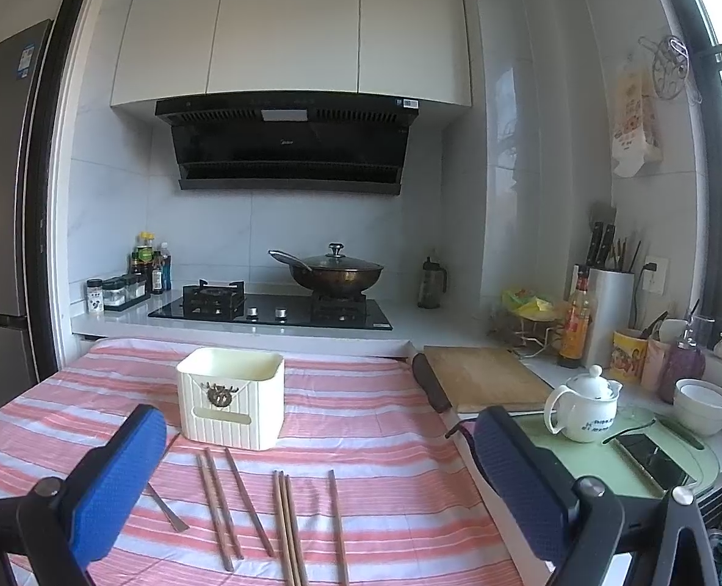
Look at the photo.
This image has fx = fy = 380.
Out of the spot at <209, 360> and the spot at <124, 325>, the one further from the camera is the spot at <124, 325>.
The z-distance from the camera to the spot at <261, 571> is 31cm.
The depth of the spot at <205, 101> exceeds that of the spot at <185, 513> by 68cm.
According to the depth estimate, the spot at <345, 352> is 99cm from the camera.
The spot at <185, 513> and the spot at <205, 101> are 118cm apart.
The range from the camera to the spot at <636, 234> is 80cm.
